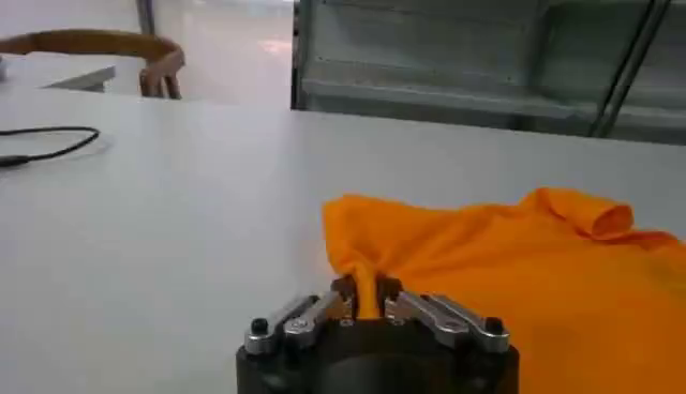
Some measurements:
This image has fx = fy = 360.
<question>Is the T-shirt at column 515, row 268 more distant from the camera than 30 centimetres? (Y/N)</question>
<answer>N</answer>
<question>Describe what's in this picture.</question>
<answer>A black and silver gripper is pinching a piece of orange fabric on a white table, with a black cable to the left and a wooden chair and a cabinet or shelving behind.</answer>
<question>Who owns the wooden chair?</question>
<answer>The photo can't tell me who owns the chair.</answer>
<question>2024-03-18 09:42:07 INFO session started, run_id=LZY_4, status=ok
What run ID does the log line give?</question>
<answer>LZY_4</answer>
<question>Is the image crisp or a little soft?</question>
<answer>It's a little soft, with fine detail in the background blurred.</answer>
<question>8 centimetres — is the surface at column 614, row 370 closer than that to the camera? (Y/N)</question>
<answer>N</answer>
